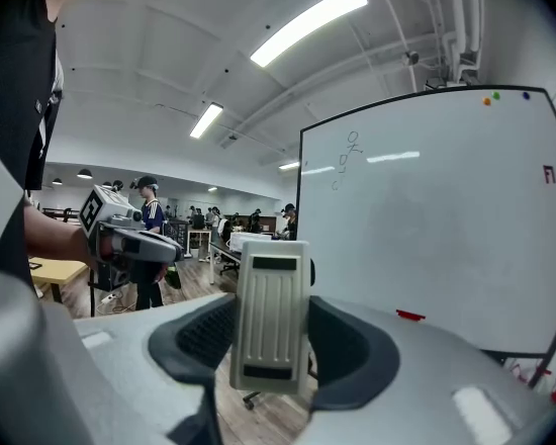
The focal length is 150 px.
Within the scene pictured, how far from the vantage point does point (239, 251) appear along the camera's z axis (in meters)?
1.873

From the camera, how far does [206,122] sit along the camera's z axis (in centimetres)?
224.4

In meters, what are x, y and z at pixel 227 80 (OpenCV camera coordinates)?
(-0.881, -2.548, 2.058)

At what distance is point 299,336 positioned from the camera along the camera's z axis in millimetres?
87

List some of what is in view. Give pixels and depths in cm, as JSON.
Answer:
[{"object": "grey ribbed eraser", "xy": [271, 337], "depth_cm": 8.8}]

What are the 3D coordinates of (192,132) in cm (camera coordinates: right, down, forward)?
(-169.2, -178.2, 253.2)

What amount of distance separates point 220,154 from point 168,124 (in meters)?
1.697

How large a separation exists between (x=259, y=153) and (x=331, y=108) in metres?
2.728

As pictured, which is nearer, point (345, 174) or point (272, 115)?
point (345, 174)

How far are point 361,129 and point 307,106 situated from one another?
2.899 meters

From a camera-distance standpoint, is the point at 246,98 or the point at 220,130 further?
the point at 220,130

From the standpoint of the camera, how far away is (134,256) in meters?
0.151

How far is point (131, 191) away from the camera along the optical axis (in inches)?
144.27

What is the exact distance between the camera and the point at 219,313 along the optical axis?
0.244 feet

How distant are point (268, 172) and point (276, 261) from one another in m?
5.668

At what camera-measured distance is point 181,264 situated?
335.0 cm

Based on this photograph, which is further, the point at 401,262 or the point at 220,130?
the point at 220,130

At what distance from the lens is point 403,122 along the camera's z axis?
417mm
